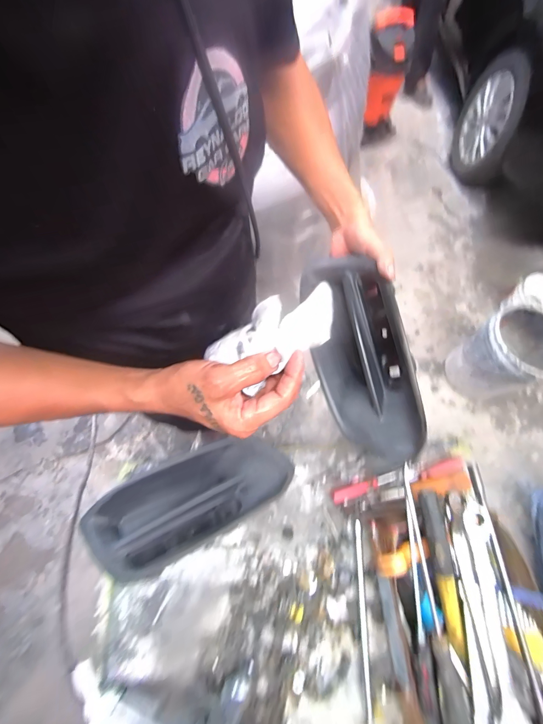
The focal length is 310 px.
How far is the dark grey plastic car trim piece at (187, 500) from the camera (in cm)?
47.0
